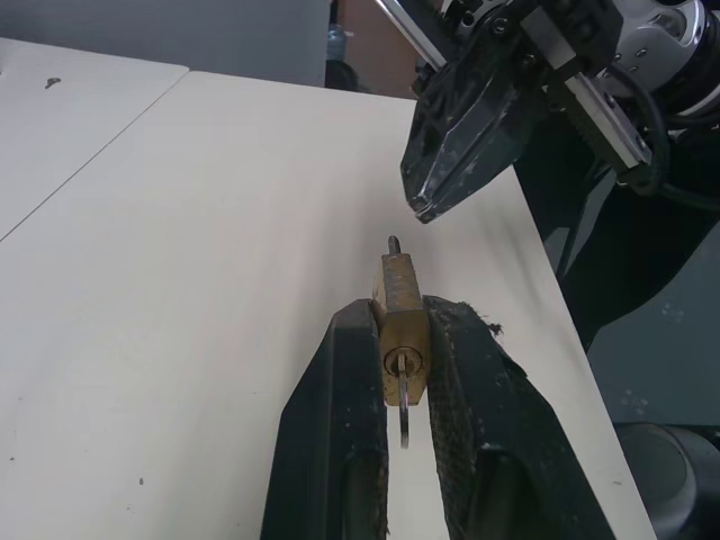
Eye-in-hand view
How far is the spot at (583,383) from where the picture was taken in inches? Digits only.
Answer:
10.2
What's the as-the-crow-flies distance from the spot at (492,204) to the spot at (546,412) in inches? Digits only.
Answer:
13.4
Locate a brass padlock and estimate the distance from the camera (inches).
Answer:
(401,282), 3.8 in
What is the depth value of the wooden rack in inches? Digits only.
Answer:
Not visible
